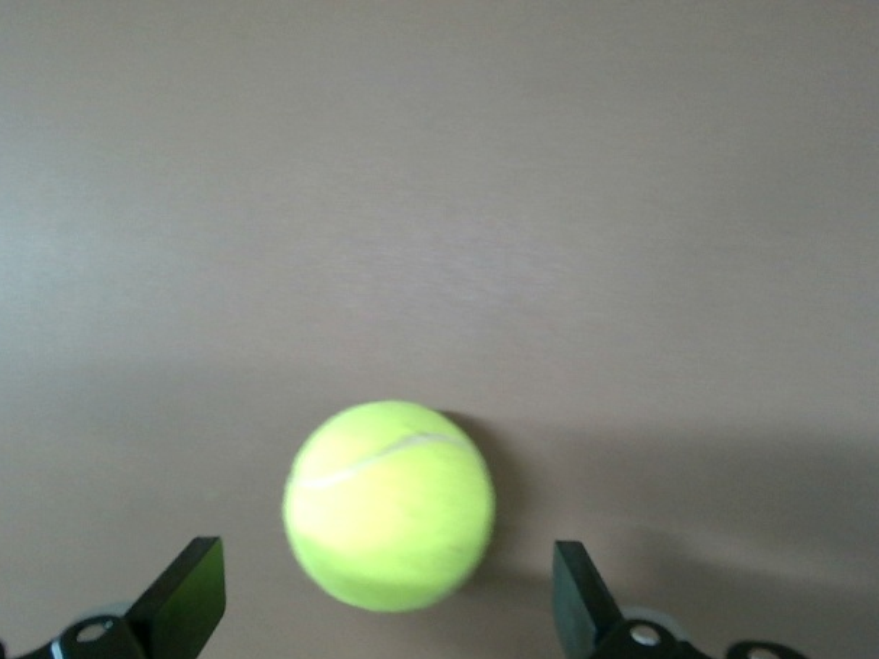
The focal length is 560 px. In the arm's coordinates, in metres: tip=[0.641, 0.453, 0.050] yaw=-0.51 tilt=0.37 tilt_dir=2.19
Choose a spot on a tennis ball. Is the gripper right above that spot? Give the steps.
Tennis ball: pixel (390, 496)
Spot straight below the gripper: (393, 553)
Error right in the image ≈ 0.001 m
Error up in the image ≈ 0.018 m
Image right, in the arm's axes = (cos(yaw), sin(yaw)) = (cos(-0.51), sin(-0.51)) = (0.873, -0.488)
Image up, in the arm's axes = (-sin(yaw), cos(yaw)) = (0.488, 0.873)
Move = error right * image right + error up * image up = 0.001 * (0.873, -0.488) + 0.018 * (0.488, 0.873) = (0.010, 0.015) m
Target = tip + move = (0.641, 0.453) + (0.010, 0.015) = (0.651, 0.468) m
Distance to move = sqrt(0.010^2 + 0.015^2) = 0.018 m
Lined up (within 0.02 m)? 0.018 < 0.02, so yes
